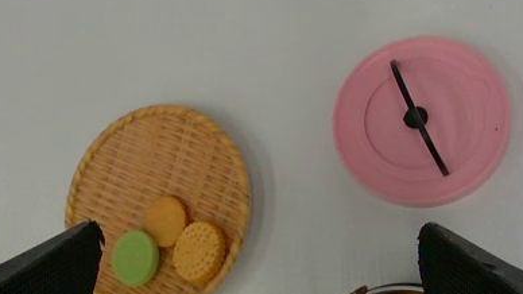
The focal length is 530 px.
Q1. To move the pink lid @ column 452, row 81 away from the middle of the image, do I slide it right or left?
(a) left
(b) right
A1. b

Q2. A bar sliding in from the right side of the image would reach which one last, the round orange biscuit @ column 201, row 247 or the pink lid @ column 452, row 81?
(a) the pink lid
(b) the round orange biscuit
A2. b

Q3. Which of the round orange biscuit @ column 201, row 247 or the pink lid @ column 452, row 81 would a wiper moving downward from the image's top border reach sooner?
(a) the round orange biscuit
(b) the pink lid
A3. b

